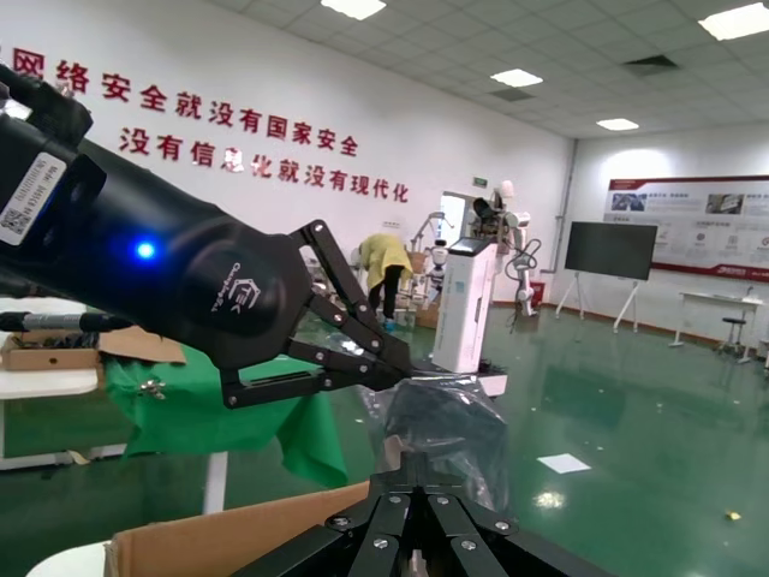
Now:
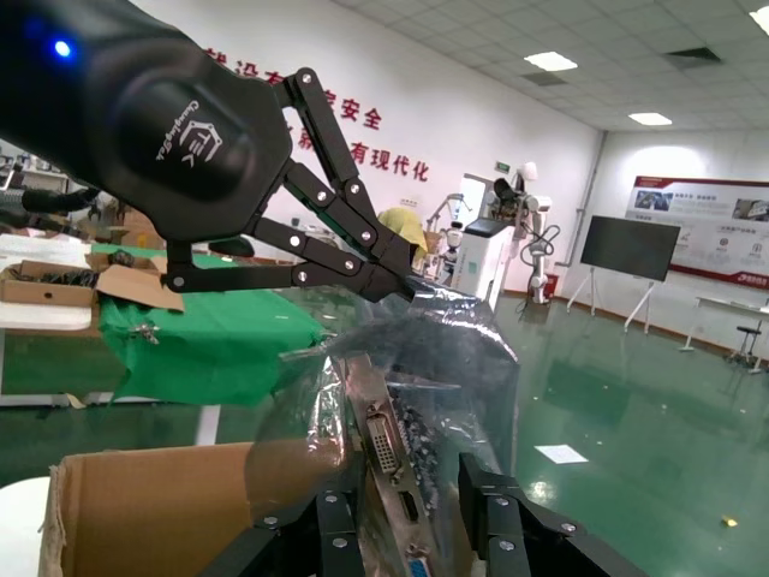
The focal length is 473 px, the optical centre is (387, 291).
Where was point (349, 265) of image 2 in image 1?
[363, 368]
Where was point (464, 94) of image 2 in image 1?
[436, 115]
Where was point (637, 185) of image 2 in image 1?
[612, 188]
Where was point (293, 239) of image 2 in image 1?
[318, 355]
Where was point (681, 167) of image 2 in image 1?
[652, 168]
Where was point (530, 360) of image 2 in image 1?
[525, 369]
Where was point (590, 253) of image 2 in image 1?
[573, 259]
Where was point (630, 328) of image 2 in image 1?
[619, 329]
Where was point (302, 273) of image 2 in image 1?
[327, 380]
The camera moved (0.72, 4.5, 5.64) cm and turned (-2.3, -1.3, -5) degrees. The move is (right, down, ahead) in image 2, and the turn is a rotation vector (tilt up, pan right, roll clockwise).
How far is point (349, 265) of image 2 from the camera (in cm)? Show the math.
Same point in image 1: (363, 368)
Lens distortion: small
Corrected for the turn = (363, 368) rotated by (2.3, 1.3, 5) degrees = (368, 347)
Parallax in y = 347 - 265 = 82 px
Pixels from centre = 347 - 291 = 56 px
Depth = (focal length * move down - pixels from centre * move ahead) / parallax = (473 * 4.5 - 56 * 5.64) / 82 = (2128.5 - 315.84) / 82 = 1812.66 / 82 = 22.1 cm
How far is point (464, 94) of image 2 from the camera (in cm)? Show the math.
Same point in image 1: (436, 115)
Lens distortion: small
Corrected for the turn = (436, 115) rotated by (2.3, 1.3, 5) degrees = (464, 98)
Parallax in y = 98 - 94 = 4 px, too small to triangulate
Depth by eye ~ 728.4 cm
